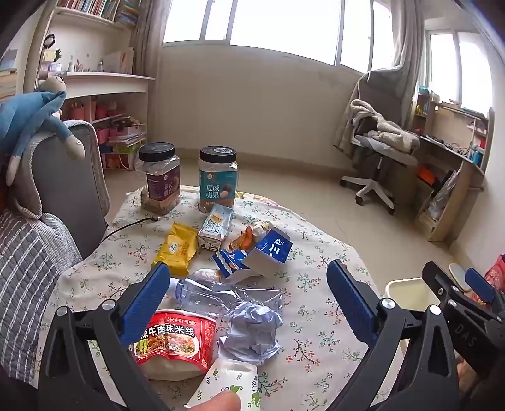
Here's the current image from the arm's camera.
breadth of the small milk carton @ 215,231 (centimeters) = 5.5
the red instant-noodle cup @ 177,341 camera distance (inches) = 6.9
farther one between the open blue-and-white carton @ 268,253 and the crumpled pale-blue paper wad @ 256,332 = open blue-and-white carton
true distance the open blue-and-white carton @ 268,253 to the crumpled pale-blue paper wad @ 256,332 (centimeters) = 14.0
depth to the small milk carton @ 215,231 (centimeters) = 40.4
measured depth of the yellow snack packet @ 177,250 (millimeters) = 364
